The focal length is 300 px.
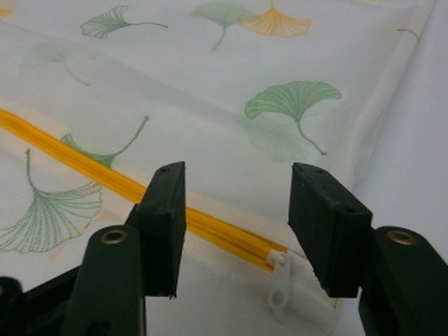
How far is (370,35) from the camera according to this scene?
0.760 feet

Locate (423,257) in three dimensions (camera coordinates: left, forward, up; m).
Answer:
(-0.042, 0.065, -0.019)

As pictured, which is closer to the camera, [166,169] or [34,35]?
[166,169]

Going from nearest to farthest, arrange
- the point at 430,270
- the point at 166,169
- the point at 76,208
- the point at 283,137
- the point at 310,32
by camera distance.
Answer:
the point at 430,270, the point at 166,169, the point at 76,208, the point at 283,137, the point at 310,32

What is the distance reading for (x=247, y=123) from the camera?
0.181 metres

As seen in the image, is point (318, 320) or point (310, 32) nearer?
point (318, 320)

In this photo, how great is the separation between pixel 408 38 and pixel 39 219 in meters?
0.273

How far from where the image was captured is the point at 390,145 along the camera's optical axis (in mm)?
179

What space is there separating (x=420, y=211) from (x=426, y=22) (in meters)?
0.171

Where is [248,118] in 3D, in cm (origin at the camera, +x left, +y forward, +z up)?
(-1.4, 18.3, 3.0)

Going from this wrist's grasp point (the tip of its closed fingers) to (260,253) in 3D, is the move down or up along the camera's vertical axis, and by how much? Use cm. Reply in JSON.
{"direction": "down", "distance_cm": 3.0}

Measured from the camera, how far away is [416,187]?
16.6 centimetres

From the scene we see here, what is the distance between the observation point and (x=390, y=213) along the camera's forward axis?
15.8 cm

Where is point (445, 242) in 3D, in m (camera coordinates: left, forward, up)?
(-0.107, 0.151, -0.036)

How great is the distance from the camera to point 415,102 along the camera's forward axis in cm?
19.8

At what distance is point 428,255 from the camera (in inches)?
2.56

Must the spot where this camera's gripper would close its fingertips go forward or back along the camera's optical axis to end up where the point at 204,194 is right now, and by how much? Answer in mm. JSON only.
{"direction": "forward", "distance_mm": 44}

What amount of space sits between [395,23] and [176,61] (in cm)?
17.4

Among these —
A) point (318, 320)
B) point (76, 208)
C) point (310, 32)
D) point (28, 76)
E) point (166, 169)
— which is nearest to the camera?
point (166, 169)

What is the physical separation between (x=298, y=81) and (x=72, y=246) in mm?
165

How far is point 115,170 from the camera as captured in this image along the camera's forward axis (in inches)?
6.40

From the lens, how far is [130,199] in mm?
154

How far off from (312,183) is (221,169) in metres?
0.081

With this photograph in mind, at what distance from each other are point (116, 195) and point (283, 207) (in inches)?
3.35

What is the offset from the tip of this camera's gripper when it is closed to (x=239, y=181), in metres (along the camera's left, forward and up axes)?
(-0.004, 0.047, 0.001)

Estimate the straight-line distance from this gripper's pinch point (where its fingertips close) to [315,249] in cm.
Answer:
3.8
